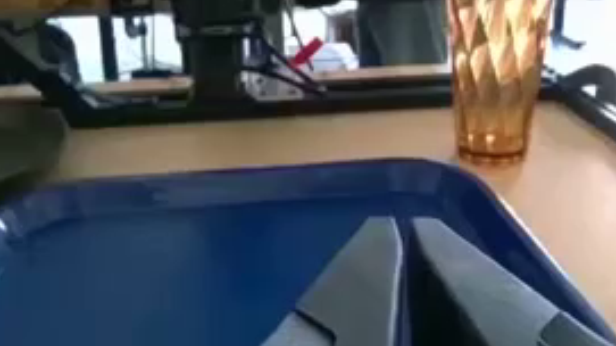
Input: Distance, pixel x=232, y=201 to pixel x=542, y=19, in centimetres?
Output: ~30.1 cm
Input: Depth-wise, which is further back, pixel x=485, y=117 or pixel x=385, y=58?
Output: pixel x=385, y=58
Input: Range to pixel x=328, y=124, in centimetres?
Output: ~78.1 cm
